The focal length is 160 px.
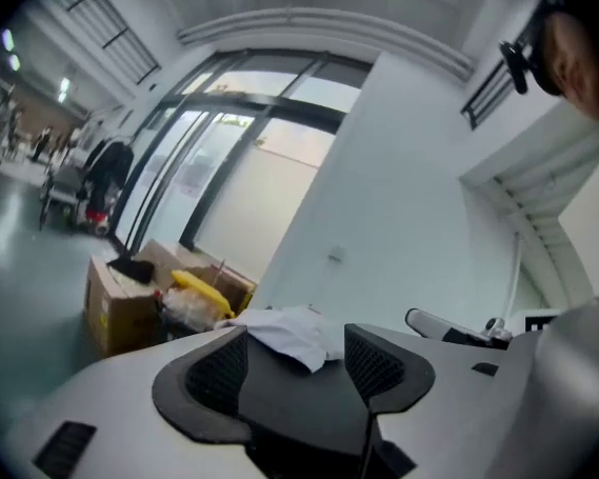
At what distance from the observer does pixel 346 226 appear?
1059mm

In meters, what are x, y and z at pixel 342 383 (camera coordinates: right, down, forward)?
(0.110, 0.357, 0.307)

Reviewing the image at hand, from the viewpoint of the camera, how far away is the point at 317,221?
3.523 feet

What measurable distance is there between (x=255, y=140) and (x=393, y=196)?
155.9cm

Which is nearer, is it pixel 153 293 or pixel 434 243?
pixel 153 293

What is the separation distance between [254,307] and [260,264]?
1.572ft

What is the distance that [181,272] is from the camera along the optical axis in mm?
752

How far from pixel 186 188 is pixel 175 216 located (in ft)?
1.112

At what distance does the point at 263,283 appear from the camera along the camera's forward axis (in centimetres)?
100.4

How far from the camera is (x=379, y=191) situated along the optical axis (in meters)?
1.088

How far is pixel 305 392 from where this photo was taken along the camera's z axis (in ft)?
0.788

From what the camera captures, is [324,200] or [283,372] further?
[324,200]

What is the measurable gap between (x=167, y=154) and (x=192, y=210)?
1.128 m

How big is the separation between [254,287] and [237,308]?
29.7cm

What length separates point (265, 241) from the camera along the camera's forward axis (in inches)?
56.16

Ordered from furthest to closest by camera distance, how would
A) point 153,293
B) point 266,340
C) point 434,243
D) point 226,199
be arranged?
point 226,199 → point 434,243 → point 153,293 → point 266,340

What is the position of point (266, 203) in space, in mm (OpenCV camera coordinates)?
(-309, -344, 1491)

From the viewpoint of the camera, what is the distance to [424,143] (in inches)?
45.09

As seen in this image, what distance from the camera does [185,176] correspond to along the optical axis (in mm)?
1587

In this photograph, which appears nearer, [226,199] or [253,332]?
[253,332]

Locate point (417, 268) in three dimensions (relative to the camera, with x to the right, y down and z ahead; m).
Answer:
(0.847, 0.205, 0.993)

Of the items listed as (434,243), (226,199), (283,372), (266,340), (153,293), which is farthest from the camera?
(226,199)

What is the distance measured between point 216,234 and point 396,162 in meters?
1.740
